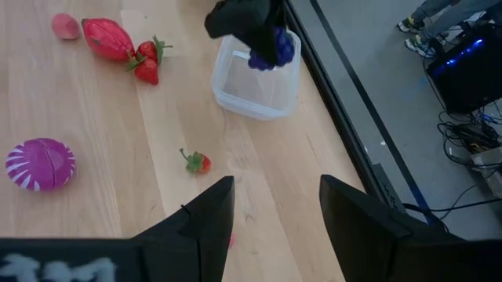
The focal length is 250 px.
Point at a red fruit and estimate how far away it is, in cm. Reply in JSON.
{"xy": [108, 40], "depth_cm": 32.9}
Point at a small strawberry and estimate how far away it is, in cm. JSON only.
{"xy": [199, 163], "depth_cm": 32.5}
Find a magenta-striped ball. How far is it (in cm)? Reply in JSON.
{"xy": [41, 168], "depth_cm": 24.7}
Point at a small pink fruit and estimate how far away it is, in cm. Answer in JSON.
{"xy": [65, 24], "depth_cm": 33.6}
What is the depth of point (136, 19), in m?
0.40
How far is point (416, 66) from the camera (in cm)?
215.9
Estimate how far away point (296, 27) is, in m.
0.48
